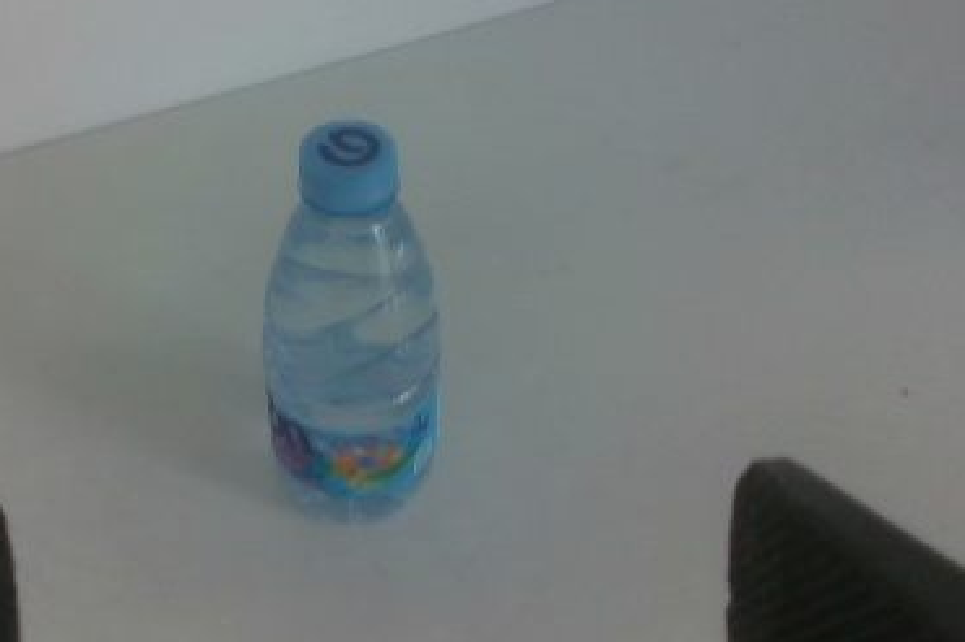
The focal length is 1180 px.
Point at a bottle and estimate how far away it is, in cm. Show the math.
Pixel: (357, 323)
Edges: (264, 317), (438, 317)
Apparent size = 438 - 264 = 174 px
Real size ≈ 6.4 cm
Distance from the camera = focal length * real size / apparent size = 1180 * 6.4 / 174 = 43.4 cm
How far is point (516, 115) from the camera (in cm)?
67.7
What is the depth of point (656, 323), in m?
0.546
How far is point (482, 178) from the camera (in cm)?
63.5
